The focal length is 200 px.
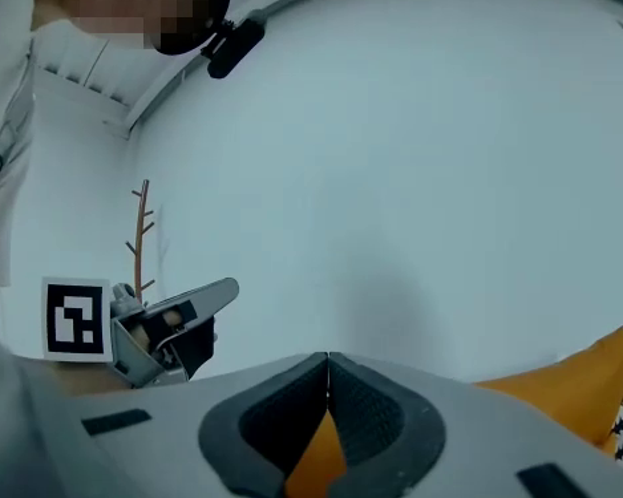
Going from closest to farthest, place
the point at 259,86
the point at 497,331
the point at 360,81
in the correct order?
the point at 497,331 < the point at 360,81 < the point at 259,86

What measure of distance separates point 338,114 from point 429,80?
34.6cm

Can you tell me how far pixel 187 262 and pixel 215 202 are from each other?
330mm

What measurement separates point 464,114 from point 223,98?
1.141 metres

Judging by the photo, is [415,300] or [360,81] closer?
[415,300]

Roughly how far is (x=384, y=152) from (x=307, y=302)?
1.711 ft

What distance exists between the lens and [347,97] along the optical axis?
615 millimetres

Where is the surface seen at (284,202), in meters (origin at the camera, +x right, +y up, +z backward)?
(-0.093, 0.160, -0.682)

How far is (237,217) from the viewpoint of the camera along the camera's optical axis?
2.546 ft

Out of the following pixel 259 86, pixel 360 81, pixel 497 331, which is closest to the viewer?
pixel 497 331

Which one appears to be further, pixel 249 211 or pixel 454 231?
pixel 249 211

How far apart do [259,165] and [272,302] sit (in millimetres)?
520

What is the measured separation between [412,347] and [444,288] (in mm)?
182

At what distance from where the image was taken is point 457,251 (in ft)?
1.475

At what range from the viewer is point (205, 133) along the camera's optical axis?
95.0cm

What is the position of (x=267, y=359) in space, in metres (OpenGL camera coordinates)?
(-0.163, -0.399, -0.670)

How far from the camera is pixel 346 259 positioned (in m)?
0.575

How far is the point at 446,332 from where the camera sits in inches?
17.33

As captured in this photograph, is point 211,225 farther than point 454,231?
Yes

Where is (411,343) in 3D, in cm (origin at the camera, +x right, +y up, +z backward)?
(26.9, -25.9, -47.7)

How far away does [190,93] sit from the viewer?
112.6cm

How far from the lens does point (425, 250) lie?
485 millimetres

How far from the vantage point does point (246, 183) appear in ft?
2.524
